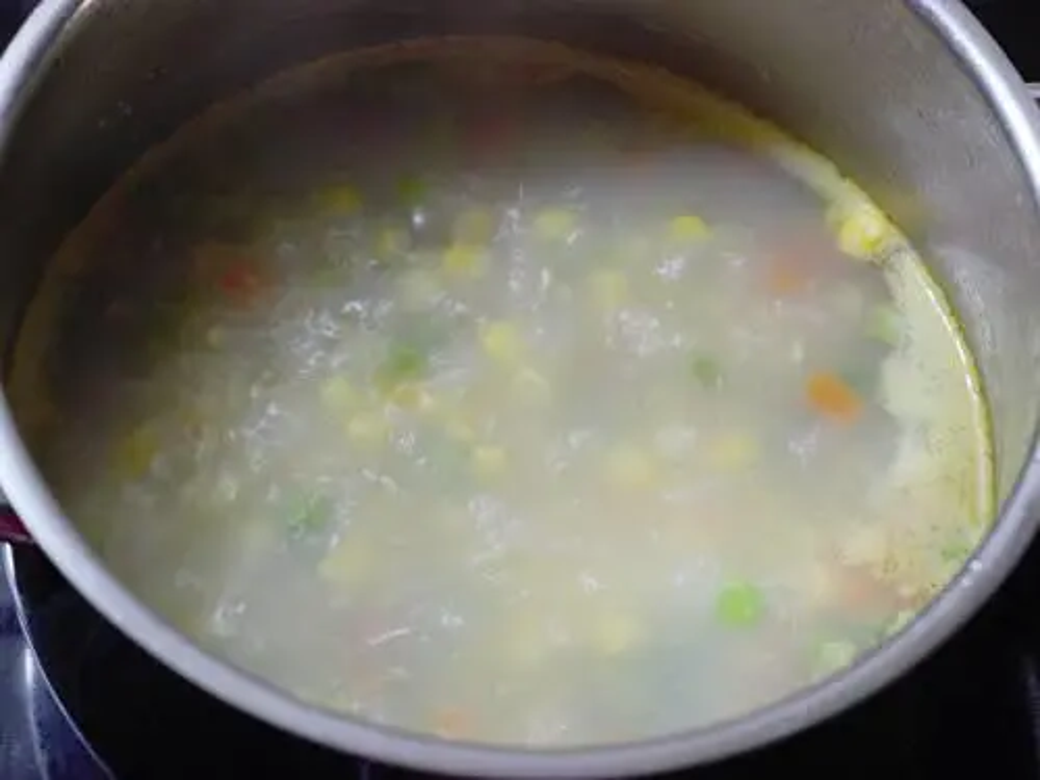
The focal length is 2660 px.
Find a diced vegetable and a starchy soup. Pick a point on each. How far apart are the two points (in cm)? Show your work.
Diced vegetable: at (862, 229), depth: about 53.2 cm
Starchy soup: at (510, 398), depth: about 49.8 cm
Gap in the image plane: about 7.8 cm
Depth gap = 53.2 - 49.8 = 3.4 cm
Straight-line distance = sqrt(gap in the image plane^2 + depth gap^2) = sqrt(7.8^2 + 3.4^2) = 8.5 cm
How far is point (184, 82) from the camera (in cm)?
52.2
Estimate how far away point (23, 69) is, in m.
0.46
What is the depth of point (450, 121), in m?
0.54
